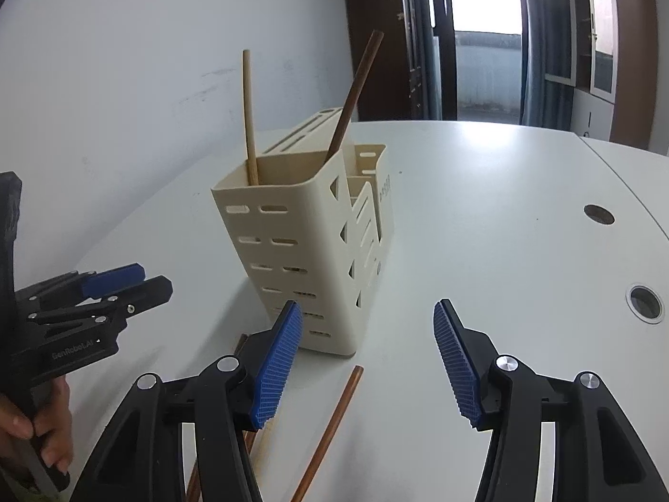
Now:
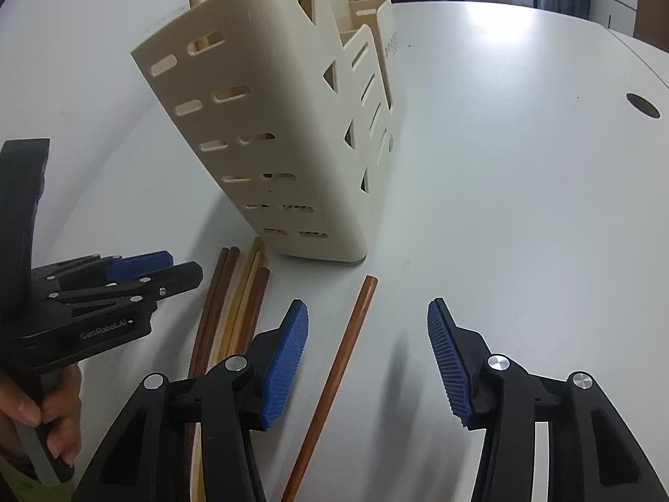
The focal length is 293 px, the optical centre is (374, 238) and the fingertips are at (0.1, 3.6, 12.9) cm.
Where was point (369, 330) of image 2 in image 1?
[356, 405]
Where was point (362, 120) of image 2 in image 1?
[360, 257]
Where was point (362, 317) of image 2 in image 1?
[350, 397]
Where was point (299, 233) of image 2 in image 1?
[309, 332]
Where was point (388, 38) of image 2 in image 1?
[382, 184]
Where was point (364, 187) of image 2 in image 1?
[358, 304]
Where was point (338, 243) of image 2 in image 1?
[337, 341]
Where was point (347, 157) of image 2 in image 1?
[349, 284]
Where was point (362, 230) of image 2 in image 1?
[354, 333]
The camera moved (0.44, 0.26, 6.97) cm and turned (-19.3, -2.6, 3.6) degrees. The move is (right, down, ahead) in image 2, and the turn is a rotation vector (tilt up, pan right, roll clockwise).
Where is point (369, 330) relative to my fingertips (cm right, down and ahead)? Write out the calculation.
In image 1: (356, 405)
Lens distortion: too large to triangulate
Depth by eye: about 15.7 cm
Right of the camera: about -0.3 cm
Down from the camera: about 5.1 cm
Offset = (right, down, depth) - fingertips = (-0.3, 5.1, 15.7) - (0.1, 3.6, 12.9) = (-0.4, 1.5, 2.8) cm
Between the fingers? no
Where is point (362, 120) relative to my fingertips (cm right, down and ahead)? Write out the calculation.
In image 1: (360, 257)
Lens distortion: too large to triangulate
Depth by eye: about 15.2 cm
Right of the camera: about -0.6 cm
Down from the camera: about -6.5 cm
Offset = (right, down, depth) - fingertips = (-0.6, -6.5, 15.2) - (0.1, 3.6, 12.9) = (-0.7, -10.1, 2.3) cm
Between the fingers? no
